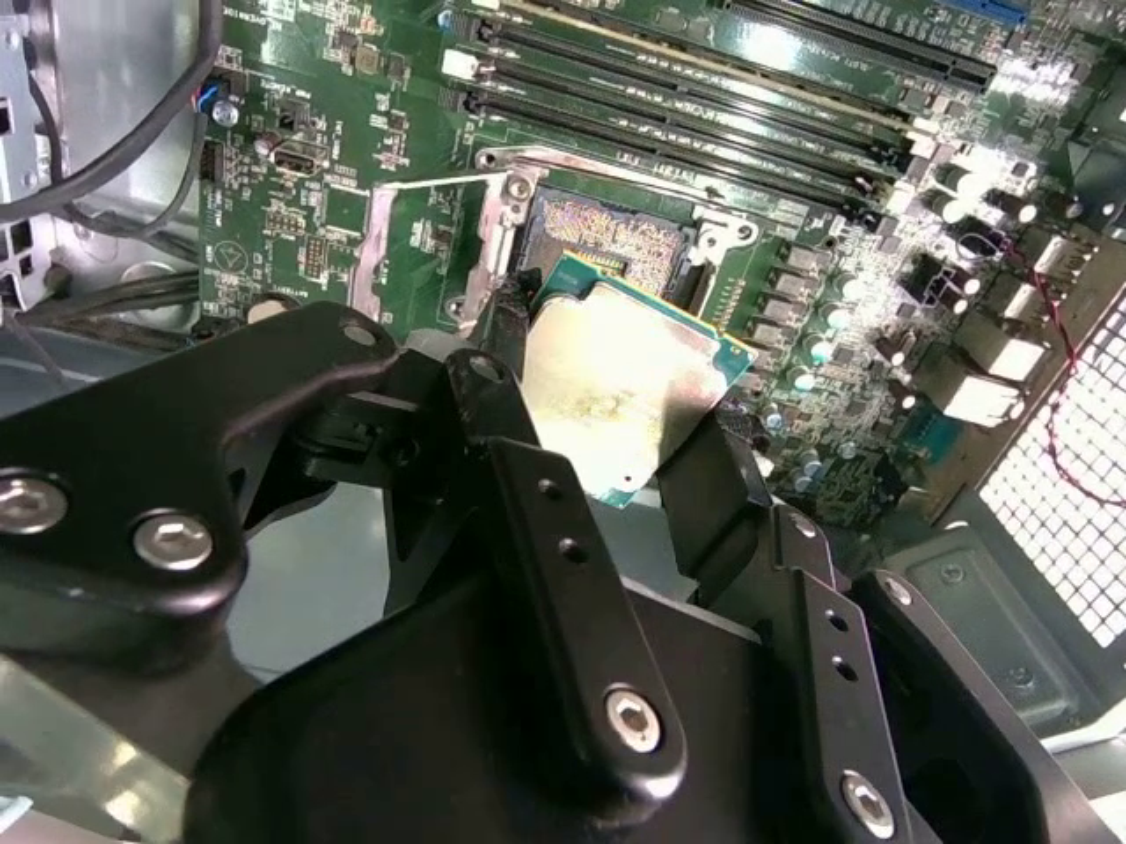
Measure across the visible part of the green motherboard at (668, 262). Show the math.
Actual size: about 31.5 cm
Endpoints: (204, 262), (1081, 262)
Apparent size = 1081 - 204 = 877 px
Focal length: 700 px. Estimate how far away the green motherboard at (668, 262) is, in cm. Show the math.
Distance = focal length * actual size / apparent size = 700 * 31.5 / 877 = 25.1 cm
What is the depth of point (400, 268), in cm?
25.8
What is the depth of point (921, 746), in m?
0.096
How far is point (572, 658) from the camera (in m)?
0.067
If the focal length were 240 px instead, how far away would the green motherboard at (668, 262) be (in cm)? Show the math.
Distance = focal length * actual size / apparent size = 240 * 31.5 / 877 = 8.6 cm
